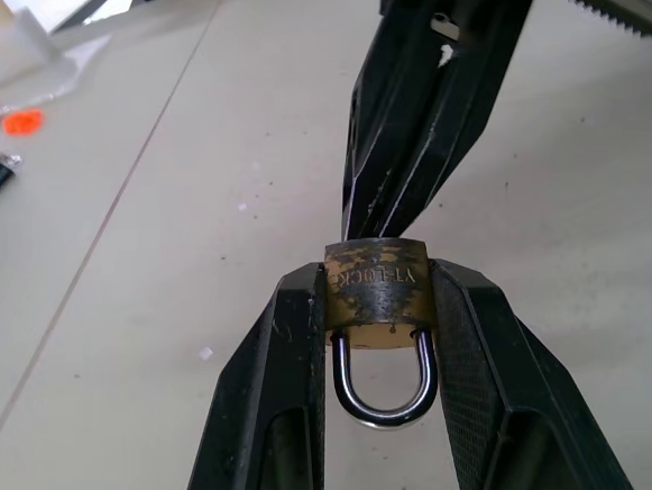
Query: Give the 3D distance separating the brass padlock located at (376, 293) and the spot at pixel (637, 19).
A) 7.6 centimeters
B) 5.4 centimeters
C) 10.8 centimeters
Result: A)
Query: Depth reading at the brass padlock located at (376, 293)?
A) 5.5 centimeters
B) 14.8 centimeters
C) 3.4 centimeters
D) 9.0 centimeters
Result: D)
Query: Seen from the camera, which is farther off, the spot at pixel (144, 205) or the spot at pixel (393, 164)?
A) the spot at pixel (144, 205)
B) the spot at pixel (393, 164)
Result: A)
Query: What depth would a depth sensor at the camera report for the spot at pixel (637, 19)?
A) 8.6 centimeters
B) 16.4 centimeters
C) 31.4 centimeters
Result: A)
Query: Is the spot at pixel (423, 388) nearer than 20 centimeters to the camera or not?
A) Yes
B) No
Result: A)
